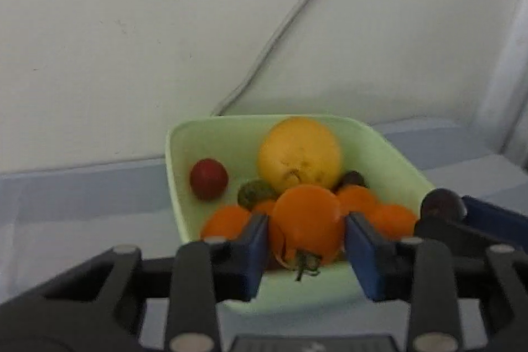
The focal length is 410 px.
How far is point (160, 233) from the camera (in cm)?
26.8
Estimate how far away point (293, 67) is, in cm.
37.6
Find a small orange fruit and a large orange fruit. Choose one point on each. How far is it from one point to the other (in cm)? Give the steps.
Small orange fruit: pixel (393, 221), depth ≈ 26.2 cm
Large orange fruit: pixel (298, 154), depth ≈ 29.6 cm
Offset in the image plane ≈ 7.6 cm
Depth offset = 29.6 - 26.2 = 3.4 cm
Straight-line distance = √(offset in the image plane² + depth offset²) = √(7.6² + 3.4²) = 8.3 cm
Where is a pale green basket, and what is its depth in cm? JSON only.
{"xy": [227, 138], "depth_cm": 32.4}
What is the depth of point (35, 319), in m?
0.057
